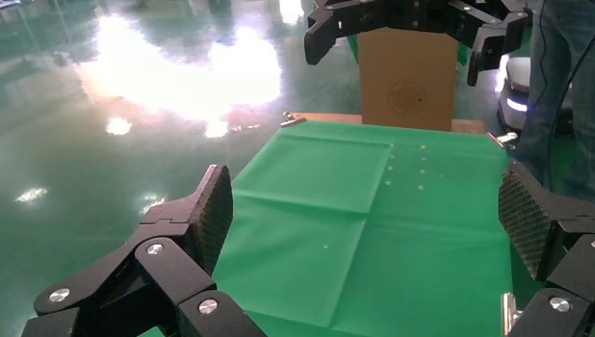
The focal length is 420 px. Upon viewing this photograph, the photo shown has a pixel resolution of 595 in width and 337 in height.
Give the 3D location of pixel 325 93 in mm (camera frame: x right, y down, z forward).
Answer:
(201, -516, 2879)

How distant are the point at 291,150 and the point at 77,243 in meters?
1.310

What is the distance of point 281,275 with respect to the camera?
2.333 feet

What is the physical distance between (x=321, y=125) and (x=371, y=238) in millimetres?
417

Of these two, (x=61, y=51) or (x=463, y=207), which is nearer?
(x=463, y=207)

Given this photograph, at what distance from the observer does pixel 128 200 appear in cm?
208.1

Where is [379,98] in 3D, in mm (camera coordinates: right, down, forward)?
(331, -279, 1647)

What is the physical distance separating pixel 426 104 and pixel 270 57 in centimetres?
207.9

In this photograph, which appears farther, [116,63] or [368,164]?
[116,63]

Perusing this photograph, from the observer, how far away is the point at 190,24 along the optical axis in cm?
422.0

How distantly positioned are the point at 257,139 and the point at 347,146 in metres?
1.493

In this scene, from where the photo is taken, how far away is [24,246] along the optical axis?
188.9 centimetres

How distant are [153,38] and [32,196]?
223.1 cm

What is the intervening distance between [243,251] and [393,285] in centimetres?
26.7

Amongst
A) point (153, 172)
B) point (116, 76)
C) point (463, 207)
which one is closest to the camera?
point (463, 207)

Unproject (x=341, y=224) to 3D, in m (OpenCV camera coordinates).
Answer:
(0.085, 0.107, 0.798)

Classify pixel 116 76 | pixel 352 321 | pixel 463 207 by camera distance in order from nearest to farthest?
pixel 352 321 < pixel 463 207 < pixel 116 76

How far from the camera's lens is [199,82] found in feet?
10.219

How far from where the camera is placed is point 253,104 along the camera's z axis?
2.804m

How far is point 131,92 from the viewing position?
9.936 ft

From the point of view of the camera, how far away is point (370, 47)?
1531 millimetres

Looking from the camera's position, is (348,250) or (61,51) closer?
(348,250)

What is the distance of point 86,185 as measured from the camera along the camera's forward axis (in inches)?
86.84
